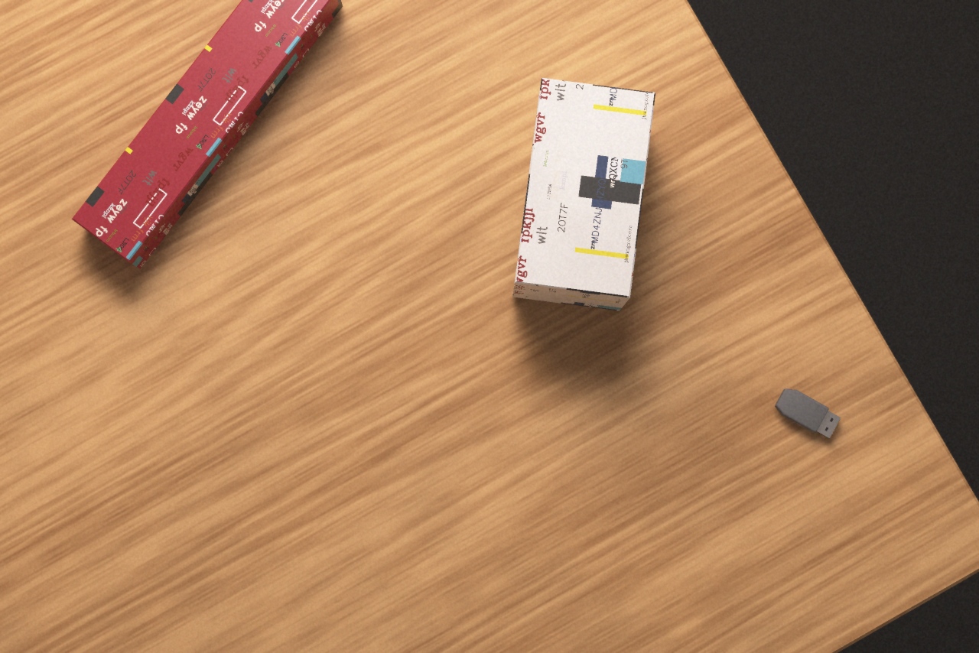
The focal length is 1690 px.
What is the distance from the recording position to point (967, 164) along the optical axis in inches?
76.35

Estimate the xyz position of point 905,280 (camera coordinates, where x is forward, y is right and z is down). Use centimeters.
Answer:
(192.7, 47.5, -5.3)

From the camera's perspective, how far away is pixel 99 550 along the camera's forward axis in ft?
3.261

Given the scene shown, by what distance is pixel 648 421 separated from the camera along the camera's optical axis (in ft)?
3.285

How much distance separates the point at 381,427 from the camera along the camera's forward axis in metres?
1.001

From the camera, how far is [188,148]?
0.980 m

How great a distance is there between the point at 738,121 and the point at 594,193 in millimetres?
132

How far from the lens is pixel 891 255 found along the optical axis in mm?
1930

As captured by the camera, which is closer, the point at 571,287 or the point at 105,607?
the point at 571,287

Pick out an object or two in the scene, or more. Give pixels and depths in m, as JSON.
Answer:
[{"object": "plug", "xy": [807, 412], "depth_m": 0.993}]

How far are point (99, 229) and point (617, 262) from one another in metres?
0.300

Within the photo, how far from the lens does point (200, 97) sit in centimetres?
98.2

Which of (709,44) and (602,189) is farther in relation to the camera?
(709,44)

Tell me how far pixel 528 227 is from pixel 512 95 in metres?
0.120

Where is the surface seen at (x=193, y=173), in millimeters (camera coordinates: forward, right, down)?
(978, -171, -89)

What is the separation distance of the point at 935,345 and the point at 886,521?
969 millimetres

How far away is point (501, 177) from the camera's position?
1014 mm
